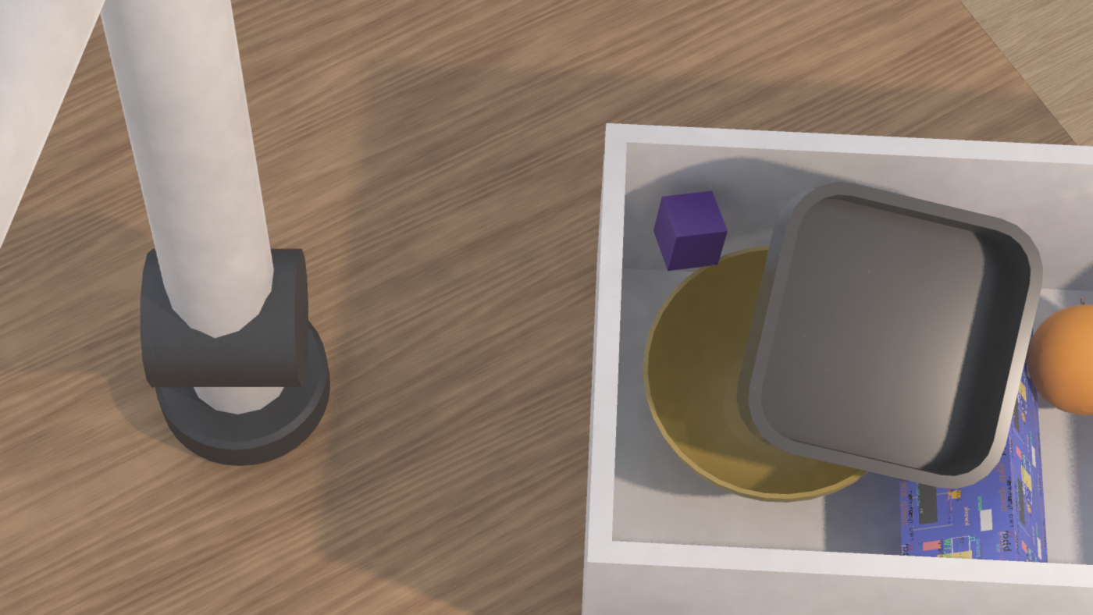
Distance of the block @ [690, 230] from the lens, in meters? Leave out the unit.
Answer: 1.38
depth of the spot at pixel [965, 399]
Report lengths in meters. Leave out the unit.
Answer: 1.34
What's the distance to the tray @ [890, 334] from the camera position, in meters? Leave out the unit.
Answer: 1.34
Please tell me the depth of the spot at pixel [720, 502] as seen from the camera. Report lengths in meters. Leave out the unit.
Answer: 1.43
